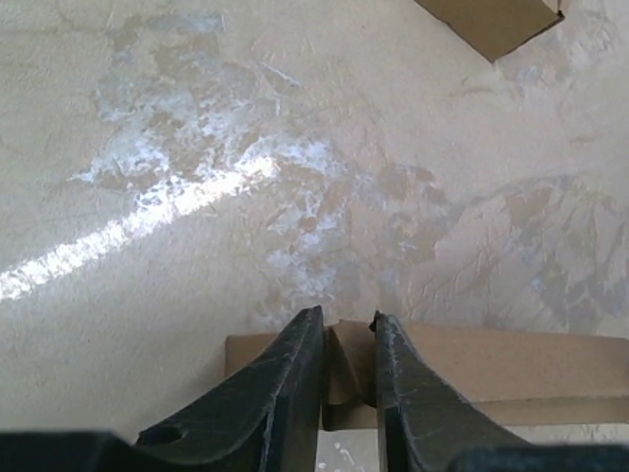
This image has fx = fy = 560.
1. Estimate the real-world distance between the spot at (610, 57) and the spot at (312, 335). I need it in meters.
roughly 0.357 meters
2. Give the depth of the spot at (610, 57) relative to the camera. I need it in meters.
roughly 0.373 meters
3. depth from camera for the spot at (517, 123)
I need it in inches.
roughly 12.5 inches
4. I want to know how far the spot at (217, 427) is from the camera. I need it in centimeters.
roughly 7.8 centimeters
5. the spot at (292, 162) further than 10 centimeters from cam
yes
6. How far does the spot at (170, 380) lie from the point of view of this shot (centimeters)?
roughly 21.0 centimeters
